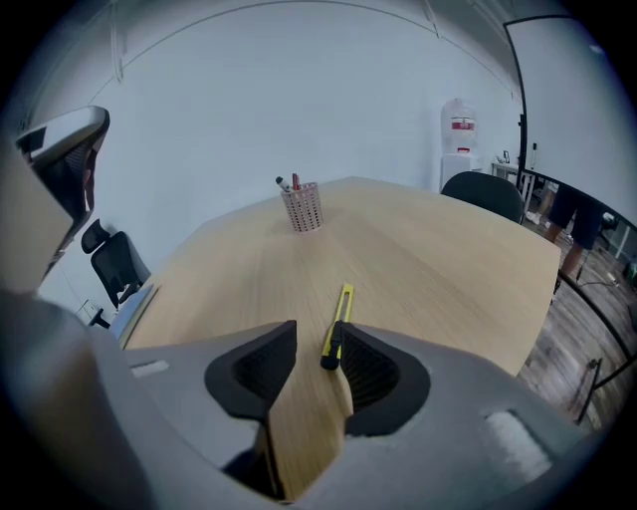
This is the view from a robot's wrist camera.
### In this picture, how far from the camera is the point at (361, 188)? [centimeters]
56.8 cm

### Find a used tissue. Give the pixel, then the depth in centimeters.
No used tissue in view, so I can't say.

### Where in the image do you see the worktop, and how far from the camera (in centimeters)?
(447, 258), 17.4 cm

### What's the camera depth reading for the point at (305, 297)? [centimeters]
17.8 cm

